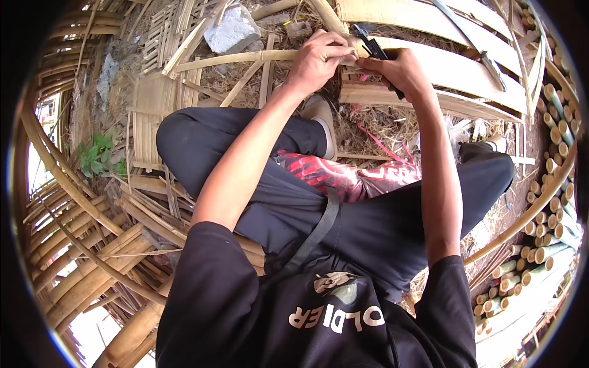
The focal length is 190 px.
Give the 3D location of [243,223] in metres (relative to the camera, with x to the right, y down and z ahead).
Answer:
(-0.106, 0.079, 0.327)

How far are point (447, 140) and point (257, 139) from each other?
0.930 feet

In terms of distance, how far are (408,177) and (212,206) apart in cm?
46.6

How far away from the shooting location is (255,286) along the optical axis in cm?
20.8

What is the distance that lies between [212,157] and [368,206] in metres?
0.29

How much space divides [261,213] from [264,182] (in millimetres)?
56

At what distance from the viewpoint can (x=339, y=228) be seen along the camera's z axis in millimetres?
321

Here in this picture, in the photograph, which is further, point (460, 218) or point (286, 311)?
point (460, 218)

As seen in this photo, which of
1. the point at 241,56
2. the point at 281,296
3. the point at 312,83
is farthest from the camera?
the point at 241,56

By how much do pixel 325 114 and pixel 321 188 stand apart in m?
0.29

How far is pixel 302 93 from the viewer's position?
28.2cm

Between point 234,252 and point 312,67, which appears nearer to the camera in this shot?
point 234,252

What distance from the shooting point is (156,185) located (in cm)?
76.3

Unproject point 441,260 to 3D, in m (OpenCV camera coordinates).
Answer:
(0.218, 0.124, 0.214)

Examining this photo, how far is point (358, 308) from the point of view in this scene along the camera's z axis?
0.647 feet

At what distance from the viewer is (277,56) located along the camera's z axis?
315 mm

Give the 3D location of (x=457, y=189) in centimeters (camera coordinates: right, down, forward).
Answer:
(24.2, 1.4, 21.7)

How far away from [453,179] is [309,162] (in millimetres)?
319

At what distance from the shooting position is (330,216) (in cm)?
32.0

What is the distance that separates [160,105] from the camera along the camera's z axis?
0.65 meters

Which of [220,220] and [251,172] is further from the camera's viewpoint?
[251,172]

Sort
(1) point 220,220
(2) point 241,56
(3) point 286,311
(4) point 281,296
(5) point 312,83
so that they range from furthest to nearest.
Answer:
(2) point 241,56 > (5) point 312,83 > (1) point 220,220 > (4) point 281,296 > (3) point 286,311

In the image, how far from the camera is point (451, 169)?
215 mm
